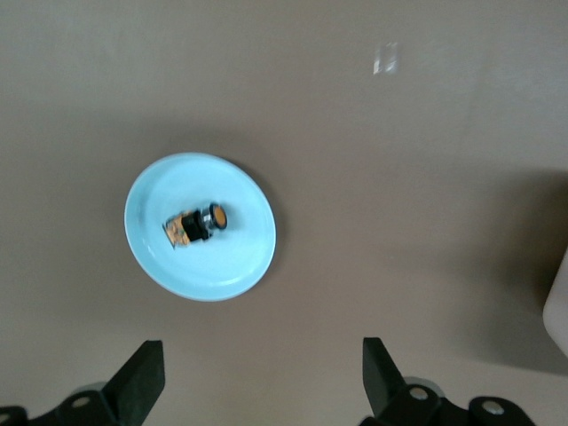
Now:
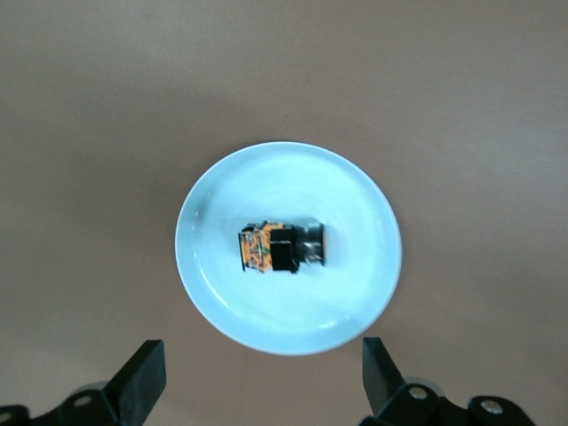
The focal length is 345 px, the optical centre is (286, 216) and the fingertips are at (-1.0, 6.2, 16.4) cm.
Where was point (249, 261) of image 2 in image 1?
[175, 241]
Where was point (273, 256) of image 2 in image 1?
[187, 233]
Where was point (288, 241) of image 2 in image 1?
[192, 220]
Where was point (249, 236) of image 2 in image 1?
[170, 225]
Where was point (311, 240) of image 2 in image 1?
[206, 215]
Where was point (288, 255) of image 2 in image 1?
[196, 230]
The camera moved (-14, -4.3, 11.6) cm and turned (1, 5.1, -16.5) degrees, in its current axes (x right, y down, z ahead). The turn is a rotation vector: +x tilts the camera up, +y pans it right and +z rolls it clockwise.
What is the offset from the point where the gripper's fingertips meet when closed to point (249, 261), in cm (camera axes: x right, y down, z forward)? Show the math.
Same point in image 1: (175, 241)
Lens distortion: small
Corrected for the turn = (175, 241) rotated by (-1, -5.1, 16.5) degrees = (137, 210)
Disparity in x = 137 − 249 = -112 px
Pixels from centre = 137 − 286 = -149 px
Depth = (focal length × move right − pixels from centre × move ahead) ÷ disparity = (345 × (-14) − (-149) × 11.6) ÷ (-112) = (-4830 − (-1728.4)) ÷ (-112) = -3101.6 ÷ (-112) = 27.7 cm
Right of the camera = (x − centre x) × depth ÷ focal length = (249 − 286) × 27.7 ÷ 345 = -3.0 cm
Down from the camera = (y − centre y) × depth ÷ focal length = (261 − 216) × 27.7 ÷ 345 = 3.6 cm
From the fingertips = (right, down, depth) − fingertips = (-3.0, 3.6, 27.7) − (-1.0, 6.2, 16.4) = (-2.0, -2.6, 11.3) cm
Would closing now pinch that exact spot? no
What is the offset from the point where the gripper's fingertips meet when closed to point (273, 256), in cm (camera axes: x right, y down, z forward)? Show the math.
Same point in image 1: (187, 233)
Lens distortion: small
Corrected for the turn = (187, 233) rotated by (-1, -5.1, 16.5) degrees = (152, 205)
Disparity in x = 152 − 273 = -121 px
Pixels from centre = 152 − 286 = -134 px
Depth = (focal length × move right − pixels from centre × move ahead) ÷ disparity = (345 × (-14) − (-134) × 11.6) ÷ (-121) = (-4830 − (-1554.4)) ÷ (-121) = -3275.6 ÷ (-121) = 27.1 cm
Right of the camera = (x − centre x) × depth ÷ focal length = (273 − 286) × 27.1 ÷ 345 = -1.0 cm
Down from the camera = (y − centre y) × depth ÷ focal length = (256 − 216) × 27.1 ÷ 345 = 3.1 cm
From the fingertips = (right, down, depth) − fingertips = (-1.0, 3.1, 27.1) − (-1.0, 6.2, 16.4) = (0.0, -3.1, 10.7) cm
Would closing now pinch that exact spot? no
